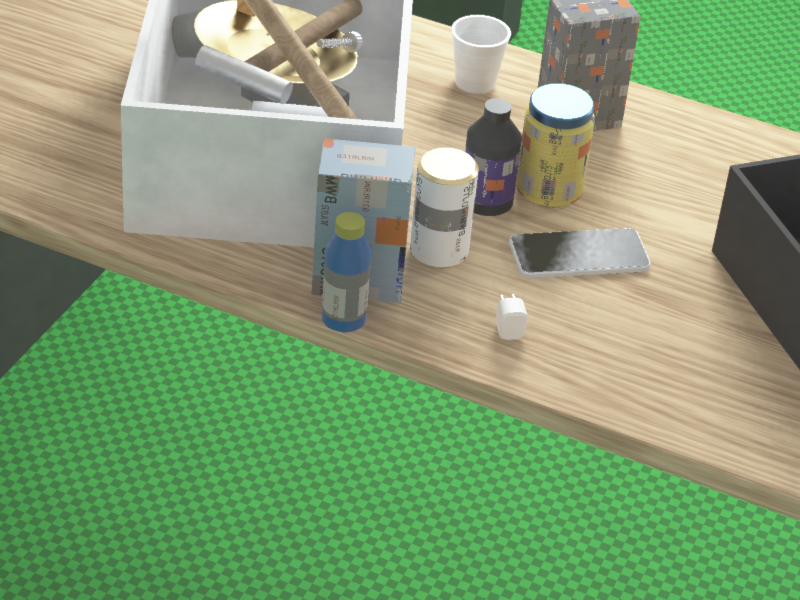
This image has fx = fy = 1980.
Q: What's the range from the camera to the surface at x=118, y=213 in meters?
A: About 2.23 metres.
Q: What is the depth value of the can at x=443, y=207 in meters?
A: About 2.14 metres.
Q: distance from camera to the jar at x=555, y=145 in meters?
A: About 2.24 metres.
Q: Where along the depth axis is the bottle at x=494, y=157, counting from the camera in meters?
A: About 2.23 metres.
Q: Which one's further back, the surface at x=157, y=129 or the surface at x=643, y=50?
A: The surface at x=643, y=50.
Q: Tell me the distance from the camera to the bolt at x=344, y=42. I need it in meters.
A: About 2.31 metres.
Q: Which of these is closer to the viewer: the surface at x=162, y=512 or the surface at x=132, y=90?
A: The surface at x=132, y=90.
